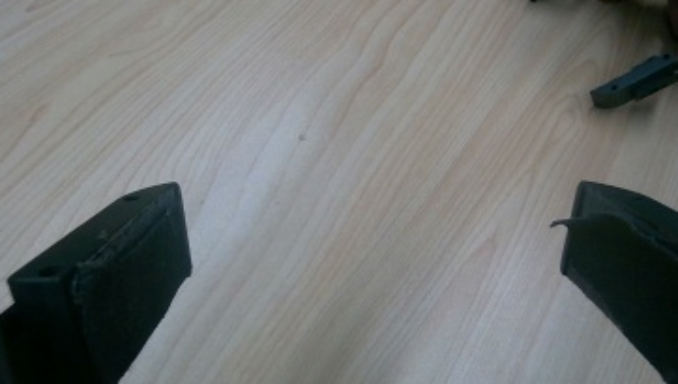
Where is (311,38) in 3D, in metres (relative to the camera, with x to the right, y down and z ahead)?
(-0.017, -0.096, 0.256)

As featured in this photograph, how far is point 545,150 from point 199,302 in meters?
0.202

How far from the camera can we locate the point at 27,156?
206 mm

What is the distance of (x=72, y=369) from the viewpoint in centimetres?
6.1

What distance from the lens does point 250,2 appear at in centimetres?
26.6

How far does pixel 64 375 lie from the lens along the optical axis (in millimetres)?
61

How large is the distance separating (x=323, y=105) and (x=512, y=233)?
12.4cm

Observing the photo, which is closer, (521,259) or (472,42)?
(521,259)

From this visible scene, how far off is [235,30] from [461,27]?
0.147 metres

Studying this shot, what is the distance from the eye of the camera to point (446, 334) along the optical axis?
0.599ft

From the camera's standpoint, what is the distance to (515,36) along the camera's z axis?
10.72 inches

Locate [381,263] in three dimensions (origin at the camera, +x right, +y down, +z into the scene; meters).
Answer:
(0.020, 0.034, 0.195)

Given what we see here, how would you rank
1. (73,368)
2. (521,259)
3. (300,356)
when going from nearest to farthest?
(73,368) < (300,356) < (521,259)

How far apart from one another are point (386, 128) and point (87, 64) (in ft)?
0.569

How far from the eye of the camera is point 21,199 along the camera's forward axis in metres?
0.196

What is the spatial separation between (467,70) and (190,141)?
0.171 metres

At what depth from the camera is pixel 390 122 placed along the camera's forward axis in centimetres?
23.2

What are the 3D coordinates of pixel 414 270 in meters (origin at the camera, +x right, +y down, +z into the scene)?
(0.037, 0.038, 0.195)

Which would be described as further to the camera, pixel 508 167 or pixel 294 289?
pixel 508 167

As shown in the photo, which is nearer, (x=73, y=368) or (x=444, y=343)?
(x=73, y=368)

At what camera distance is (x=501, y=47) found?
0.874 ft

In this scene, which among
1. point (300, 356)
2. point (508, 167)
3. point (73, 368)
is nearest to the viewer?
point (73, 368)

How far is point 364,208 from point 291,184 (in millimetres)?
39
